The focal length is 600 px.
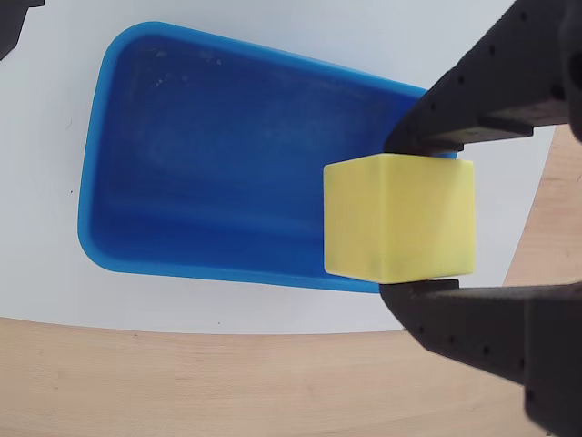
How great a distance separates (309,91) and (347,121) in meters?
0.023

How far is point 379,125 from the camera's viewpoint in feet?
0.848

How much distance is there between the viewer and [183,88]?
21.8cm

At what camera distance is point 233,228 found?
24.2 centimetres

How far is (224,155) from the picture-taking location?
0.234 meters

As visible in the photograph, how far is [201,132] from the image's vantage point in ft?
0.744

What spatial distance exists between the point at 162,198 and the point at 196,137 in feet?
0.088

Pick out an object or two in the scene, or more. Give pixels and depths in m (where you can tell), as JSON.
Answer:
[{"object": "yellow cube", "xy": [400, 216]}, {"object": "blue rectangular bin", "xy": [210, 174], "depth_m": 0.234}]

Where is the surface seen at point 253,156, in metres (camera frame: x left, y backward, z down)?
(0.023, -0.239, -0.024)

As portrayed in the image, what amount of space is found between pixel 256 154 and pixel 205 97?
3.1 cm

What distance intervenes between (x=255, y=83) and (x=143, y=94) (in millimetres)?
43

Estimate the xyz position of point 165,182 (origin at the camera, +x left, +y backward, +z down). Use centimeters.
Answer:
(5.6, -22.7, -1.3)

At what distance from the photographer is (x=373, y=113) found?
25.5 centimetres

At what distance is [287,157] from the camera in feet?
0.807

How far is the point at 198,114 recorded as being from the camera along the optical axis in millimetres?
224
